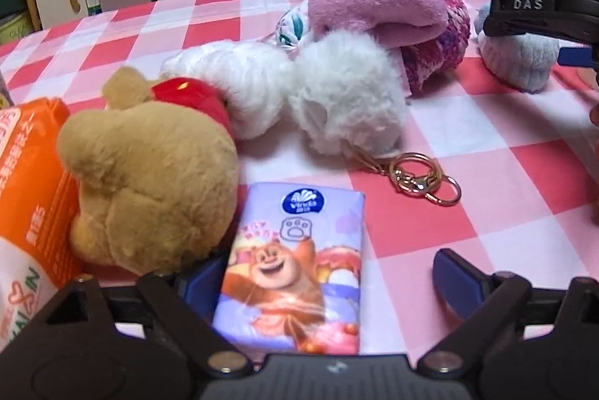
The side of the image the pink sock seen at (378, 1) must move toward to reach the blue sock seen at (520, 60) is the right.
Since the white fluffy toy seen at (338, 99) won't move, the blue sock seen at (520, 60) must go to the left in the image to meet it.
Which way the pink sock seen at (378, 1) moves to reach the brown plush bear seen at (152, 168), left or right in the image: left.
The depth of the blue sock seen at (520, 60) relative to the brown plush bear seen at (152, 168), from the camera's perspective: farther.
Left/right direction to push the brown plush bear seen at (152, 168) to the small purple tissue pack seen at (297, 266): right.
